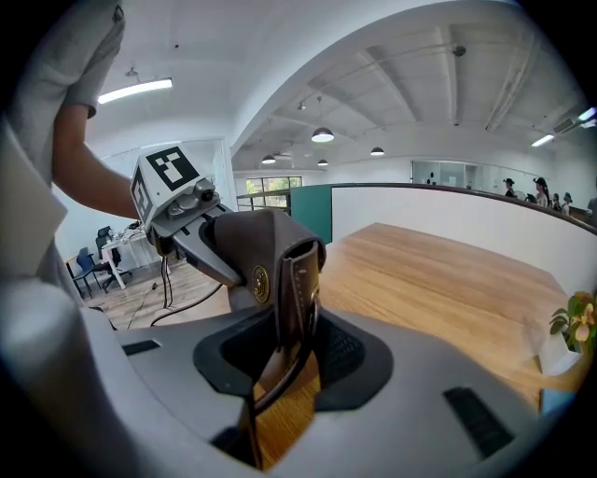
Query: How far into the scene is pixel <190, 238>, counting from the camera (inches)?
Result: 5
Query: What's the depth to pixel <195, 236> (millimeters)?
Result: 144
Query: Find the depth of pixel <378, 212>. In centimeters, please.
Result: 78
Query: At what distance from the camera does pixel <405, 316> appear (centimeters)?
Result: 21
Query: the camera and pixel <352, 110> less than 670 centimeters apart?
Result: yes
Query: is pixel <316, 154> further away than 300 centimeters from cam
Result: yes
